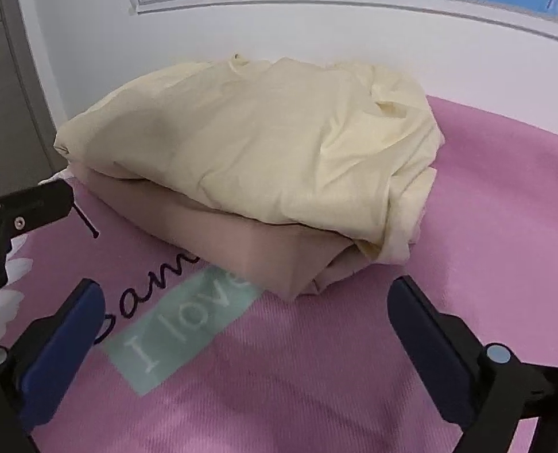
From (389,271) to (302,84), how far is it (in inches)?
6.42

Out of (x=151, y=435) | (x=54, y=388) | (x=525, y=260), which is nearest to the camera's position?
(x=54, y=388)

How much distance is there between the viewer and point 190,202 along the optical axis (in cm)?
23.6

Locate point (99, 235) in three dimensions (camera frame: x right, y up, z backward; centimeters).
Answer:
(-15.3, -1.0, -27.3)

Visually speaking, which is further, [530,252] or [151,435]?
[530,252]

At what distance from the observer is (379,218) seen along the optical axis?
0.638 ft

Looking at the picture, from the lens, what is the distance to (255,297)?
8.62 inches

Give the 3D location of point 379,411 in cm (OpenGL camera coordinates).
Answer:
(5.2, -9.3, -15.4)

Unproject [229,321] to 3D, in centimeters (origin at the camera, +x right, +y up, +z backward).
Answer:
(-2.9, -5.8, -20.6)

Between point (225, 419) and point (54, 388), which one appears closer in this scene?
point (54, 388)

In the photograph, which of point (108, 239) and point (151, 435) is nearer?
point (151, 435)

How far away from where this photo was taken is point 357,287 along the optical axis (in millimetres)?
217

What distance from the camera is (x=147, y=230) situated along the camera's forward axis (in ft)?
0.860

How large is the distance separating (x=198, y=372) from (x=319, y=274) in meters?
0.090

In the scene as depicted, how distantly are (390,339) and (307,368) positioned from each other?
0.160 feet

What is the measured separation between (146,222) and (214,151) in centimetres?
8.1

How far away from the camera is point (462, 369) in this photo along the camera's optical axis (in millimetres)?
68

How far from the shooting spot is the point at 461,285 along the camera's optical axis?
0.203 m

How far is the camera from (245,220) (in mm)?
222

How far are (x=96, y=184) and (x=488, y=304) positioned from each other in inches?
13.20

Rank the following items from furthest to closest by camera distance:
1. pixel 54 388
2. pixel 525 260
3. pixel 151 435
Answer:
pixel 525 260 > pixel 151 435 > pixel 54 388

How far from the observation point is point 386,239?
197mm

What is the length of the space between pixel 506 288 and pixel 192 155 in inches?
9.13
